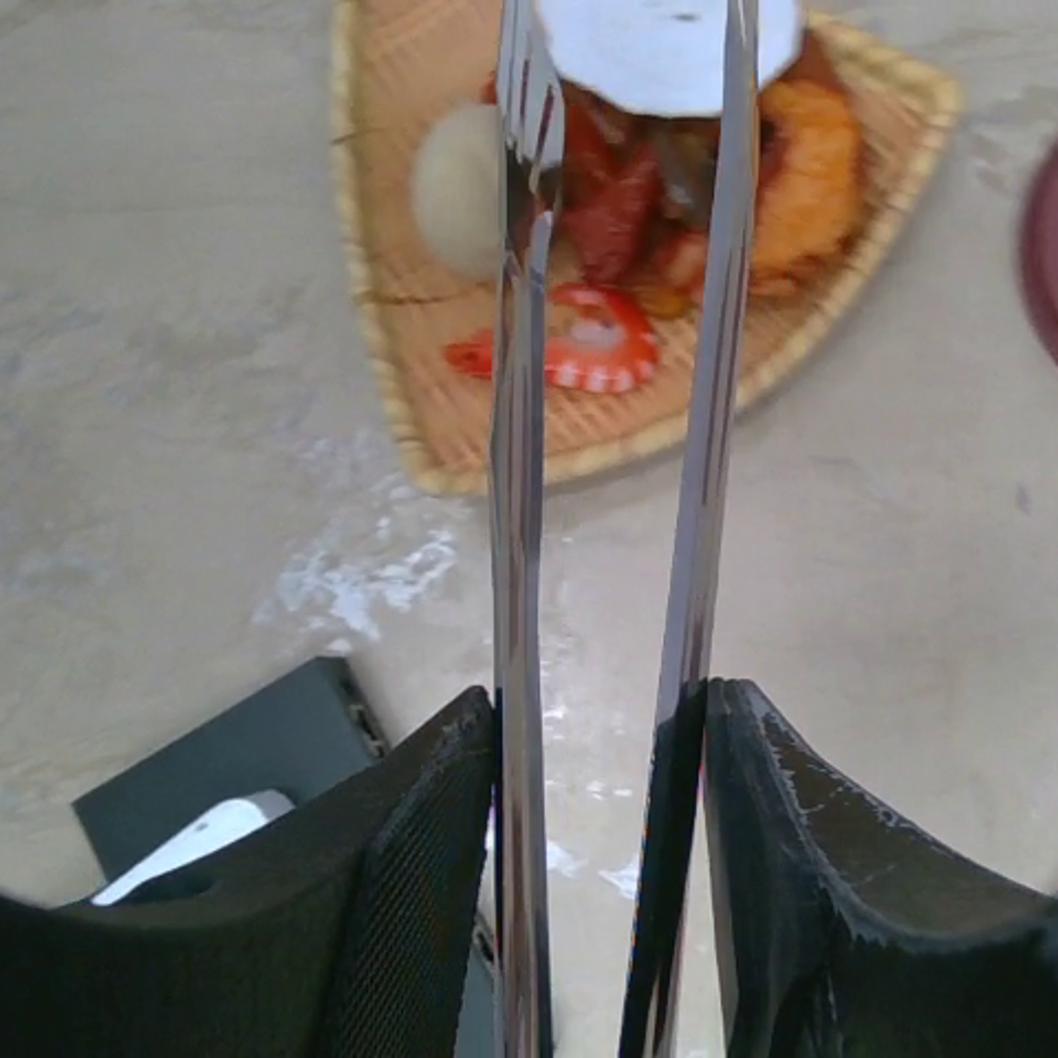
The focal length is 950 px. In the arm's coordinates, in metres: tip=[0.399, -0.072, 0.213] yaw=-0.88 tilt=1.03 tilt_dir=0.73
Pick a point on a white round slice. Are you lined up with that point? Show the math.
White round slice: at (633, 49)
Where the gripper would land if it went straight down: (675, 704)
Gap right in the picture ≈ -0.010 m
Gap up in the picture ≈ 0.211 m
Picture right, in the arm's axes = (cos(yaw), sin(yaw)) = (cos(-0.88), sin(-0.88)) = (0.637, -0.771)
Picture up, in the arm's axes = (-sin(yaw), cos(yaw)) = (0.771, 0.637)
Move = gap right * picture right + gap up * picture up = -0.010 * (0.637, -0.771) + 0.211 * (0.771, 0.637) = (0.156, 0.142) m
Target = tip + move = (0.399, -0.072) + (0.156, 0.142) = (0.555, 0.070) m
Length of the move = sqrt(0.156^2 + 0.142^2) = 0.211 m
Lined up (within 0.02 m)? 0.211 >= 0.02, so no
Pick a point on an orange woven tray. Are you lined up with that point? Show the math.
Orange woven tray: at (413, 45)
Where the gripper would land if it went straight down: (675, 704)
Gap right in the picture ≈ -0.093 m
Gap up in the picture ≈ 0.234 m
Picture right, in the arm's axes = (cos(yaw), sin(yaw)) = (cos(-0.88), sin(-0.88)) = (0.637, -0.771)
Picture up, in the arm's axes = (-sin(yaw), cos(yaw)) = (0.771, 0.637)
Move = gap right * picture right + gap up * picture up = -0.093 * (0.637, -0.771) + 0.234 * (0.771, 0.637) = (0.121, 0.221) m
Target = tip + move = (0.399, -0.072) + (0.121, 0.221) = (0.520, 0.149) m
Length of the move = sqrt(0.121^2 + 0.221^2) = 0.252 m
Lined up (within 0.02 m)? 0.252 >= 0.02, so no
